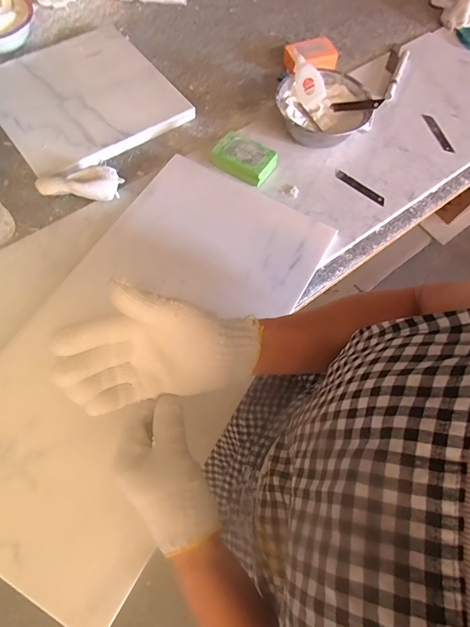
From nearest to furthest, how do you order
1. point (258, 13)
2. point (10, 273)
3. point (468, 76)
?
point (10, 273) < point (468, 76) < point (258, 13)

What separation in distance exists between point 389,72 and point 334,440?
0.835 meters

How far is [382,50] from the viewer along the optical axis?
2.634 feet

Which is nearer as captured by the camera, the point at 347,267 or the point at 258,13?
the point at 347,267

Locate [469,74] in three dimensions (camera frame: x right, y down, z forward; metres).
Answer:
(0.478, -0.479, 0.767)

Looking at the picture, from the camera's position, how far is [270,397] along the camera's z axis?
0.486 metres

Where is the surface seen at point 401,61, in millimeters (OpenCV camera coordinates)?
(338, -503, 765)

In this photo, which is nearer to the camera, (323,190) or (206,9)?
(323,190)

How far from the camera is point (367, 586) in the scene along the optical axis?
143 millimetres

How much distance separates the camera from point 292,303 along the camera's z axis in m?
0.504

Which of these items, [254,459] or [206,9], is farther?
[206,9]

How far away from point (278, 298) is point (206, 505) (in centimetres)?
30.9

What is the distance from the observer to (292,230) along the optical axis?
0.545 metres

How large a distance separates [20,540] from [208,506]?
0.250m

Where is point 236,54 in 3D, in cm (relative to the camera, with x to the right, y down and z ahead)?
(0.2, -52.9, 77.6)

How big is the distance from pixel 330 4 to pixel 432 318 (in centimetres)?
98.0

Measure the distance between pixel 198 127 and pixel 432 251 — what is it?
1200 mm

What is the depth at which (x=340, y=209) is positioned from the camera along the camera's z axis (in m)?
0.593

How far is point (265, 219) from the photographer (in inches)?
21.87

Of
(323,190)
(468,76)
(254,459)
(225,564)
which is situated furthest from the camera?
(468,76)

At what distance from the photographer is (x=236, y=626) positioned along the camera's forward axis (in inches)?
9.15

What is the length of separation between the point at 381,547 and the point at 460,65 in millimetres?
974

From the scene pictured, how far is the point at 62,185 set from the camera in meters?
0.548
